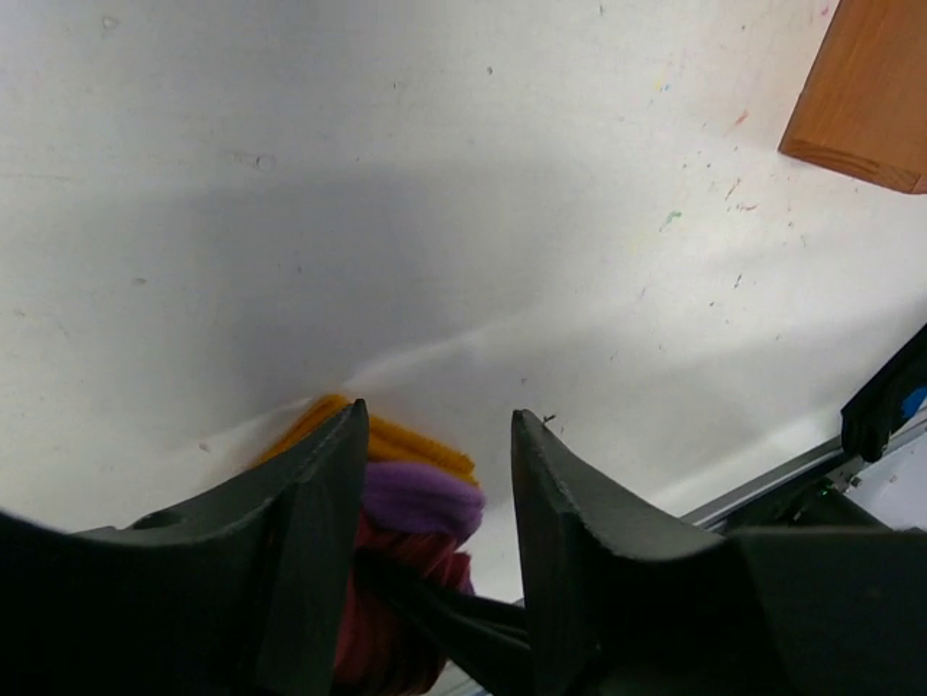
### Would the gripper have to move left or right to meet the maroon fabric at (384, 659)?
From what I can see, left.

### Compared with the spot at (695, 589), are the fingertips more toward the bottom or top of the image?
The fingertips are nearer the top of the image than the spot at (695, 589).

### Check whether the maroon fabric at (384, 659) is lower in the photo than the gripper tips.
Yes.

